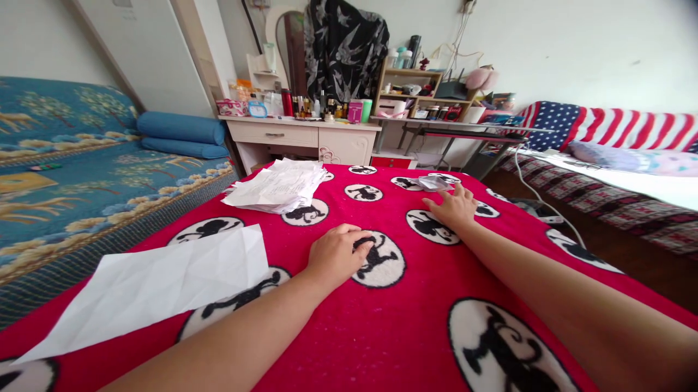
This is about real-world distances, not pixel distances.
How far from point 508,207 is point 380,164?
814 millimetres

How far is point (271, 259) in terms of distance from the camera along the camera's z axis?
10.44 inches

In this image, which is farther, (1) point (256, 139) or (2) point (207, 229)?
(1) point (256, 139)

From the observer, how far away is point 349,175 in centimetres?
60.0

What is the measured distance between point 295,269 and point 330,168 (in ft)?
1.68

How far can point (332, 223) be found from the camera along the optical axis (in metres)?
0.36

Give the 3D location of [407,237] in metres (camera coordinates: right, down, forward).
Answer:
(0.122, 0.110, 0.326)

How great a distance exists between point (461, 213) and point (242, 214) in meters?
0.47

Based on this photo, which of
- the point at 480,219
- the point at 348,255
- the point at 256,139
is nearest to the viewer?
the point at 348,255

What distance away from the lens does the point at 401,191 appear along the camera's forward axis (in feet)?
1.65

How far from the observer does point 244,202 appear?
1.072 feet

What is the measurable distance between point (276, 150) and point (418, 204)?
5.089ft

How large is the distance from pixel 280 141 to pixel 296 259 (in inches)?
43.33

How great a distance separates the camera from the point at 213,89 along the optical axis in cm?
100.4

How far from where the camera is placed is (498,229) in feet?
1.21

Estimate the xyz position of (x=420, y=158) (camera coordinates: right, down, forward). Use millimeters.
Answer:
(676, -435, 1514)

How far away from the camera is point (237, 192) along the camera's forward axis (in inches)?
14.11

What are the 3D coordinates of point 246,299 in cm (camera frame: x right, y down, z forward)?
(-12.5, 17.5, 21.0)

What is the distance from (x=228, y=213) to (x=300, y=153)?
143.5 centimetres

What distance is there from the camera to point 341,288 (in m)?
0.23

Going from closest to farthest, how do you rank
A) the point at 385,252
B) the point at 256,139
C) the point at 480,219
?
1. the point at 385,252
2. the point at 480,219
3. the point at 256,139

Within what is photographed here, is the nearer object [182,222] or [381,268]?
[381,268]

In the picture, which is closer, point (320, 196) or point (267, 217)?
point (267, 217)
